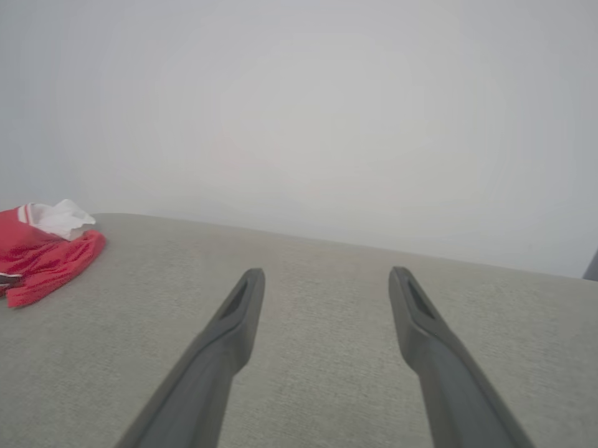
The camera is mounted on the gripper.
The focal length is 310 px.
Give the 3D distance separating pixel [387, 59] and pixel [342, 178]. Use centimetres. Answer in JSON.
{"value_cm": 20.7}

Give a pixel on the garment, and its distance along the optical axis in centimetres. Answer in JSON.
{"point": [9, 255], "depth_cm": 39.5}

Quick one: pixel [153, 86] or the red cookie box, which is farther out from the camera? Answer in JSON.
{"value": null}

